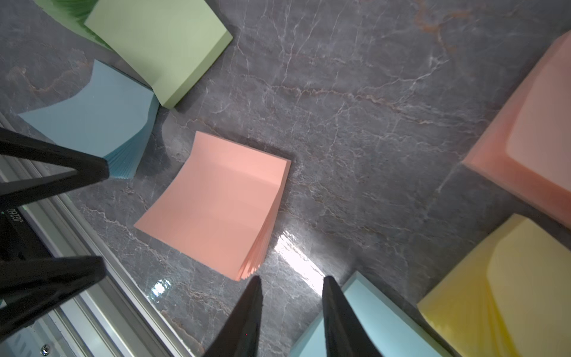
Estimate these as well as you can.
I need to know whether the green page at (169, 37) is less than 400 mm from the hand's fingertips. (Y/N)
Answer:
Y
